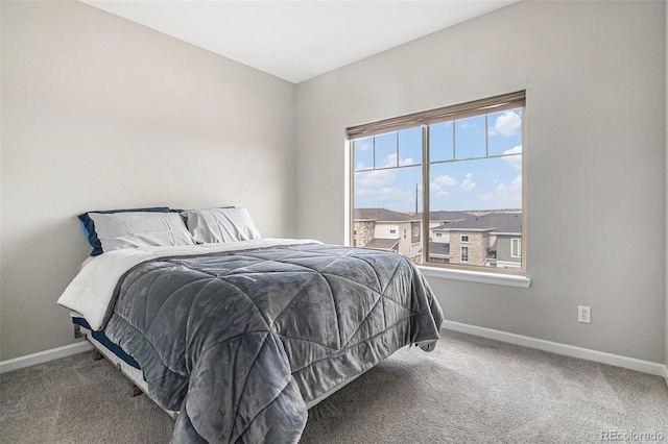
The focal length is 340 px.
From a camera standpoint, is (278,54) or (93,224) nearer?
(93,224)

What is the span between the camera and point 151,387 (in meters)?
1.31

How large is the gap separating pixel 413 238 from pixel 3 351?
3.22m

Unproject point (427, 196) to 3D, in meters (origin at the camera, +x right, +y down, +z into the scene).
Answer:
(0.88, -0.24, 3.21)

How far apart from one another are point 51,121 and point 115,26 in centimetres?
94

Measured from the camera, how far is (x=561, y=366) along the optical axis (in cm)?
220

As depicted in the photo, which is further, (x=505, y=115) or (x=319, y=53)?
(x=319, y=53)

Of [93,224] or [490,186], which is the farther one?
[490,186]

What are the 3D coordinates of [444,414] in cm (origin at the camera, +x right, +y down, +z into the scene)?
(54, 95, 168)

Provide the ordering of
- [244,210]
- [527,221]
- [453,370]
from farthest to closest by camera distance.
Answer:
[244,210] > [527,221] > [453,370]

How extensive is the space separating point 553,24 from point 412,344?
2.45 m

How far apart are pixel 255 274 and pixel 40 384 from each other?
5.48 ft

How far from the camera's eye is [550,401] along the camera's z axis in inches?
70.2

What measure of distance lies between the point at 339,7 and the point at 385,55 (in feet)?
2.76

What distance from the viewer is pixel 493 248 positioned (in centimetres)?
286

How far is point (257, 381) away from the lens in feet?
3.75

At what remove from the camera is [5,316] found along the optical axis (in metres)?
2.23

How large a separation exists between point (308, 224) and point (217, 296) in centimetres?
281

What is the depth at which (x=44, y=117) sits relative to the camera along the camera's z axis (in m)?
2.37

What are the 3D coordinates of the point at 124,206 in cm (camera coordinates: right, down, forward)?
(-169, -12, 275)

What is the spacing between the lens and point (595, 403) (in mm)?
1763

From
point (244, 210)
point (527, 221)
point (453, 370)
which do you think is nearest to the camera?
point (453, 370)

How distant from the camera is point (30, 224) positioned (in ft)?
7.59
